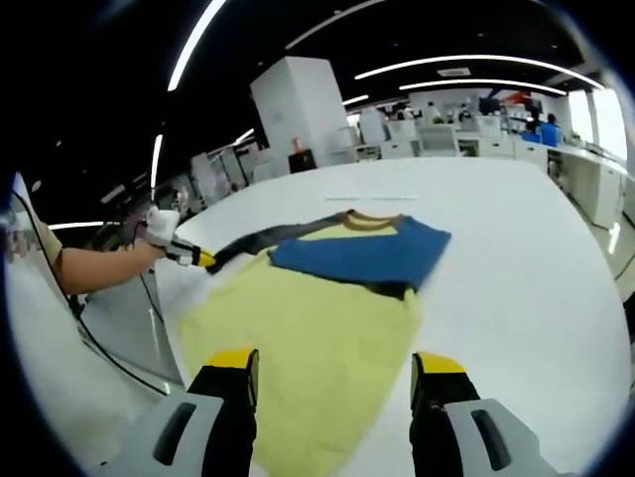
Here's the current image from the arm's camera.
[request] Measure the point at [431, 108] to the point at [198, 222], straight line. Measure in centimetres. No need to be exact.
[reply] 658
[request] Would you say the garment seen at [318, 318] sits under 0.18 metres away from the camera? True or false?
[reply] false
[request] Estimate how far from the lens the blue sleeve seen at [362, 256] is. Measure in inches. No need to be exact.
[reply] 12
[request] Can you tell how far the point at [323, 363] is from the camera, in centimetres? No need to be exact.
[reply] 18
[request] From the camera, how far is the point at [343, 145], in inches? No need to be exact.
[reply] 100
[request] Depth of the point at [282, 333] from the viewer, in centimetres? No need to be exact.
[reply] 23
